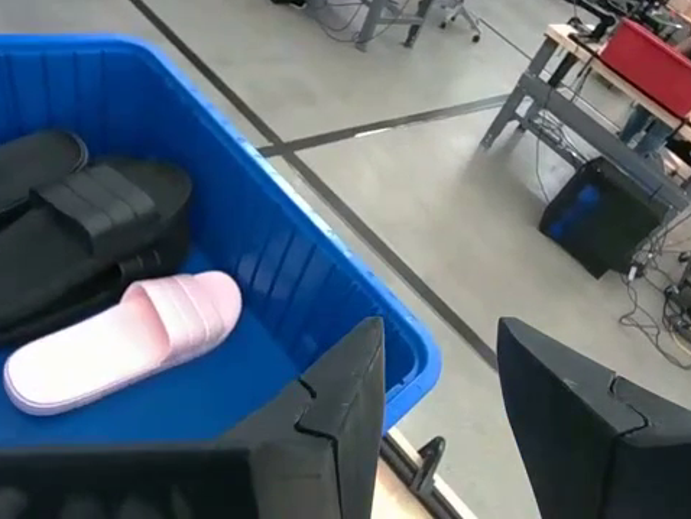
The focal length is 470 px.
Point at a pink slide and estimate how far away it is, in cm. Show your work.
Position in the image: (119, 339)
Edges: (108, 308), (139, 379)
Size in pixels = √((139 - 108)² + (379 - 308)²) = 77 px
Real size ≈ 8.1 cm
Distance = focal length · real size / size in pixels = 470 · 8.1 / 77 = 49.4 cm
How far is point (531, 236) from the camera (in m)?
2.740
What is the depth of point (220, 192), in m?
0.580
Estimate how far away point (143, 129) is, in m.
0.638
